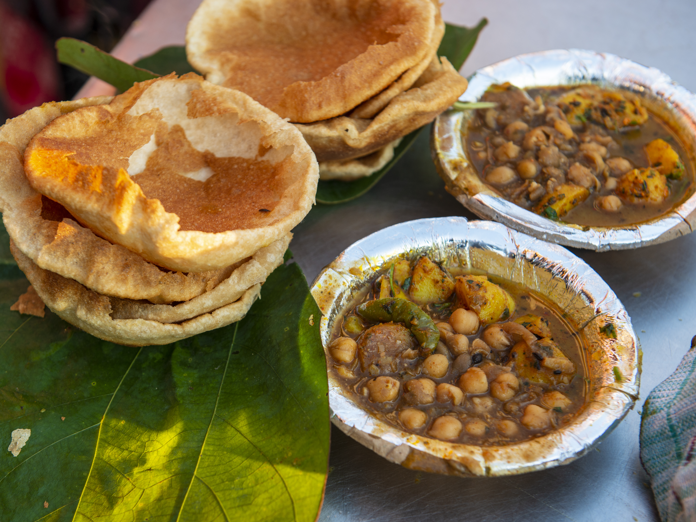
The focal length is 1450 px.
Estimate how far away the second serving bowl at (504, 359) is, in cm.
59.6
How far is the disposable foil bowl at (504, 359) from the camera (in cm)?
59.6
